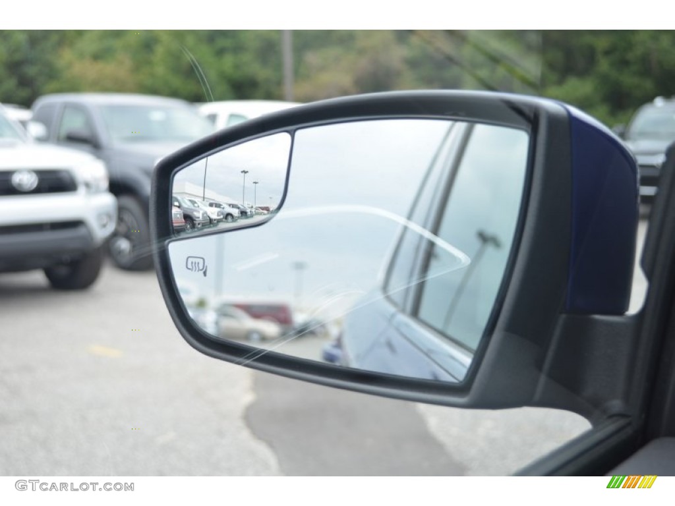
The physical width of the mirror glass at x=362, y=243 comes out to 18.3 cm.
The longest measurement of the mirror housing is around 22.6 cm.
